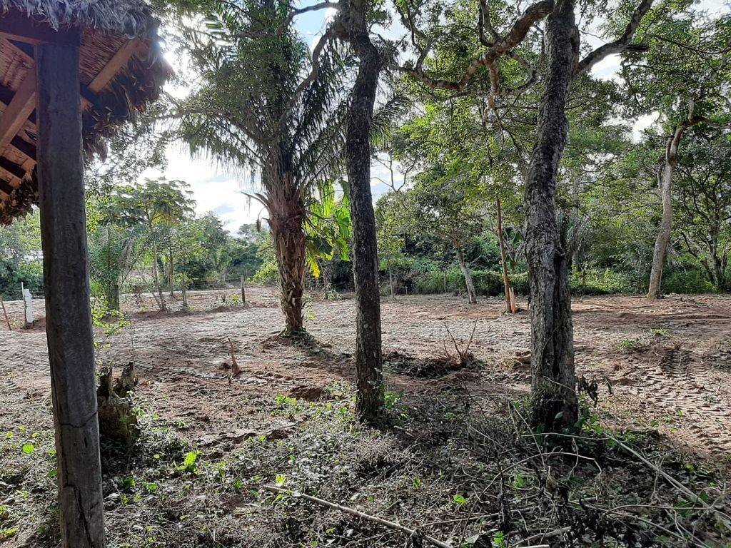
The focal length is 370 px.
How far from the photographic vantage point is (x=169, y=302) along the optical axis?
17609mm

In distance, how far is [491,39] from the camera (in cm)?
615

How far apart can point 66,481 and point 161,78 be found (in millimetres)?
2735

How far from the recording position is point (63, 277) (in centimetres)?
202

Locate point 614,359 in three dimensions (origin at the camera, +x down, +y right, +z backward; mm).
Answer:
(1445, 4179, -6133)

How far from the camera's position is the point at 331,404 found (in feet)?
15.2

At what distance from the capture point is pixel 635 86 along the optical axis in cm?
675

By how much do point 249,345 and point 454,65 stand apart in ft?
23.7

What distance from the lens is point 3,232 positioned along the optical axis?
21.5 m

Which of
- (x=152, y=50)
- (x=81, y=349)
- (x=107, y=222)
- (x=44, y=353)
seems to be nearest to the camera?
(x=81, y=349)

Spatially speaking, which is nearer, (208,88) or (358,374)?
(358,374)

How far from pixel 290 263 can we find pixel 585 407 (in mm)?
6719

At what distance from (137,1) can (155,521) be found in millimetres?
3454

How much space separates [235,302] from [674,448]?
55.9 feet

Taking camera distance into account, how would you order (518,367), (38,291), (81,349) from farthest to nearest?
(38,291)
(518,367)
(81,349)

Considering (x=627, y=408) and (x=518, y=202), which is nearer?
(x=627, y=408)

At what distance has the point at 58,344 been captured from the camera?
2.02 m

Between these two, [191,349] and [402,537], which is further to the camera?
[191,349]

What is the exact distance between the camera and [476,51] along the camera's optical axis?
6617 mm

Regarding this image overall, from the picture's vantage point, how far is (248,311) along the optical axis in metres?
15.6

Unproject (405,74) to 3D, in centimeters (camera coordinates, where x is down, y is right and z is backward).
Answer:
(-372, 75, -681)

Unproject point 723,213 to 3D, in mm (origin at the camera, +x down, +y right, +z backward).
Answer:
(-2388, 14171, -14453)

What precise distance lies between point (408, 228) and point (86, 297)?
12.9m
